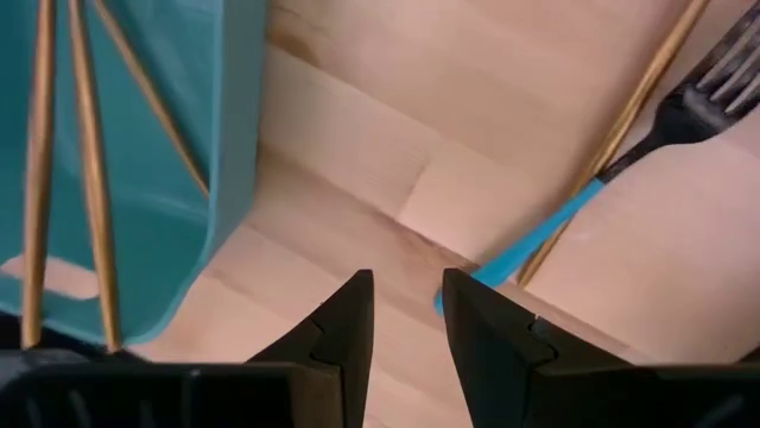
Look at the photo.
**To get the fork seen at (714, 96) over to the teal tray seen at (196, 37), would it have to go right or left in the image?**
left

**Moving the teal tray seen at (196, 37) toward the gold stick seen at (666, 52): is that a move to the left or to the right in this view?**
right

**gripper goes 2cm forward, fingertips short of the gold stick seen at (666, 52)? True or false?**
true

